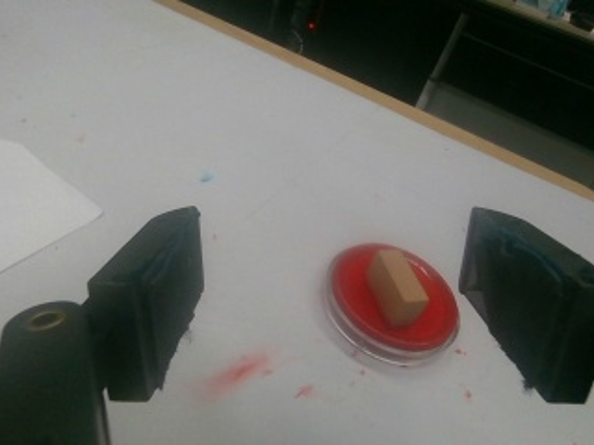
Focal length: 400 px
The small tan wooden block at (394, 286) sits 209 mm from the camera.
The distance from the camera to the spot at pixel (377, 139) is 412 mm.
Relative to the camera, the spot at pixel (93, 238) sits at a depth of 227 mm.
